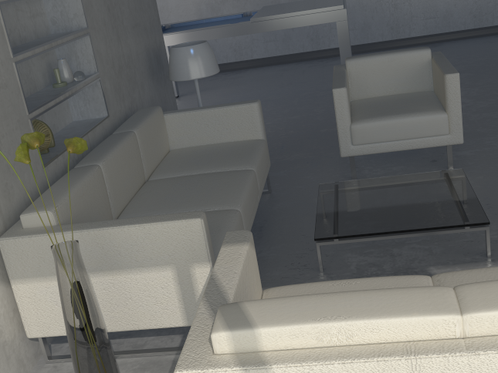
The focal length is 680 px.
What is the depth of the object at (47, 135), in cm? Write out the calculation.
Endpoints: (37, 118), (47, 153)
Actual span ≈ 17.5 cm
Span in pixels = √((47 - 37)² + (153 - 118)²) = 36 px
Depth = focal length × actual span / span in pixels = 680 × 17.5 / 36 = 330.6 cm
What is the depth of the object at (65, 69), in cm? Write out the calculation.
Endpoints: (62, 58), (68, 83)
Actual span ≈ 13.7 cm
Span in pixels = √((68 - 62)² + (83 - 58)²) = 26 px
Depth = focal length × actual span / span in pixels = 680 × 13.7 / 26 = 358.3 cm
